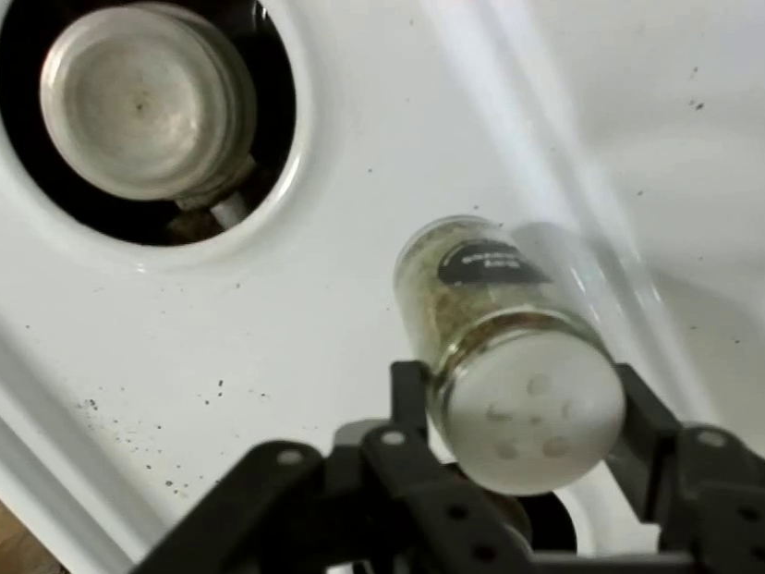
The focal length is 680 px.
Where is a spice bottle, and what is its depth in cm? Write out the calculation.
Pixel: (525, 386)
Edge pixels: (429, 388), (577, 314)
Apparent size = sqrt((577 - 429)^2 + (388 - 314)^2) = 165 px
Real size: about 3.7 cm
Depth = focal length * real size / apparent size = 680 * 3.7 / 165 = 15.2 cm
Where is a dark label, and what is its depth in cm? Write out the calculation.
Pixel: (484, 262)
Edge pixels: (439, 263), (527, 261)
Apparent size = sqrt((527 - 439)^2 + (263 - 261)^2) = 88 px
Real size: about 2.4 cm
Depth = focal length * real size / apparent size = 680 * 2.4 / 88 = 18.5 cm
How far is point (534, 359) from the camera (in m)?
0.14
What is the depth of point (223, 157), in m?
0.24
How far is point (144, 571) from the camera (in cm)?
9.0
